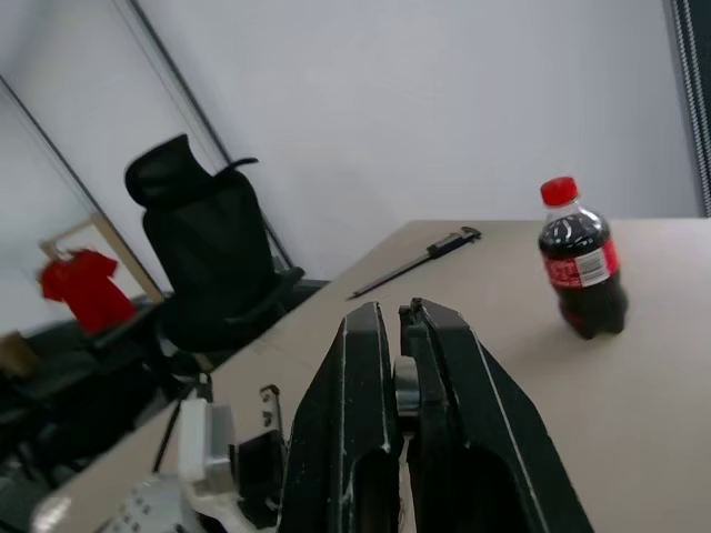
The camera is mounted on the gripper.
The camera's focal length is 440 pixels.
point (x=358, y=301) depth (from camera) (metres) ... 0.692
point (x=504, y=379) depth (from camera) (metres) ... 0.069
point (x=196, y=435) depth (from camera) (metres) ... 0.256
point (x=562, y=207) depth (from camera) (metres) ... 0.364
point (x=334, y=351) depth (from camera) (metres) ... 0.076
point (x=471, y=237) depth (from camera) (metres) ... 0.679
